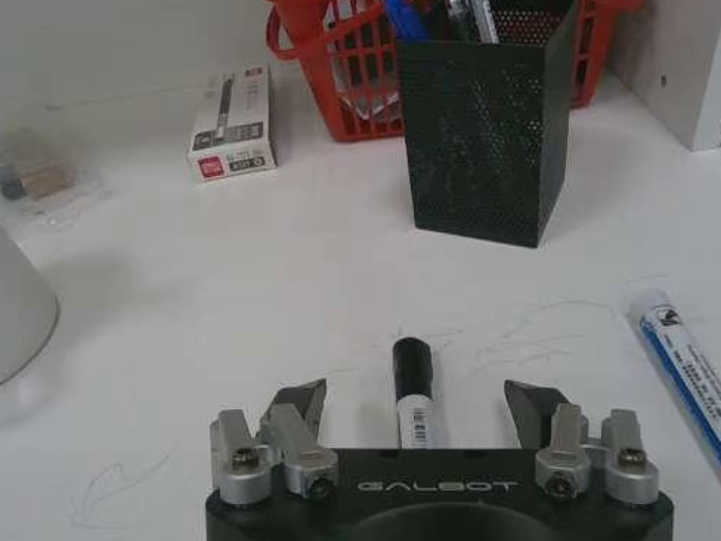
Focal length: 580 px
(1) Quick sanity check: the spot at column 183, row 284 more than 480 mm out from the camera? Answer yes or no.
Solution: no
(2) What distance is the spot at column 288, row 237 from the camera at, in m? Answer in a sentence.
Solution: The spot at column 288, row 237 is at a depth of 0.335 m.
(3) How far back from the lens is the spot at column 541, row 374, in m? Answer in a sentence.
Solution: From where the picture was taken, the spot at column 541, row 374 is about 0.236 m away.
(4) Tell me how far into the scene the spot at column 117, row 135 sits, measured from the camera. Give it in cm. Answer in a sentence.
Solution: The distance from the camera to the spot at column 117, row 135 is 47.5 cm.
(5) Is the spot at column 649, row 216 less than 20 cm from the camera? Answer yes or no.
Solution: no
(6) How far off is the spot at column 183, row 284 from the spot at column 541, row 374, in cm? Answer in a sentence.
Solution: distance from the spot at column 541, row 374 to the spot at column 183, row 284 is roughly 19.2 cm
